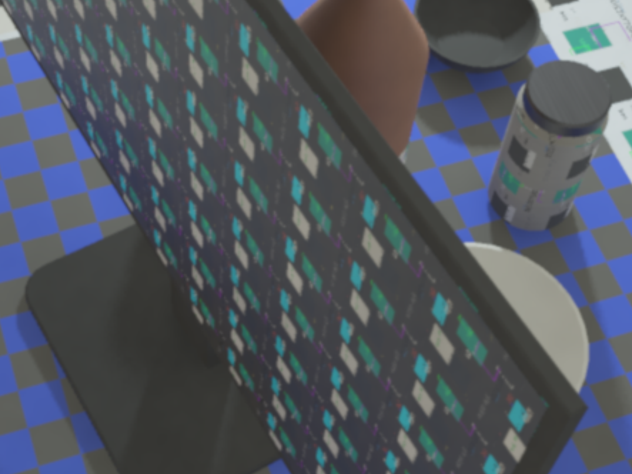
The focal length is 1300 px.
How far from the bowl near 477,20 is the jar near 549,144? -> Approximately 24.3 cm
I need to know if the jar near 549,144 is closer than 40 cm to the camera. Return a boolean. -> False
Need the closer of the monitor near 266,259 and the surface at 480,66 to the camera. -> The monitor near 266,259
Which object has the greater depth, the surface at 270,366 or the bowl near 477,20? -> The bowl near 477,20
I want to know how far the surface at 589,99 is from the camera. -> Approximately 92.7 cm
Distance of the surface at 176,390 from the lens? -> Approximately 92.2 cm
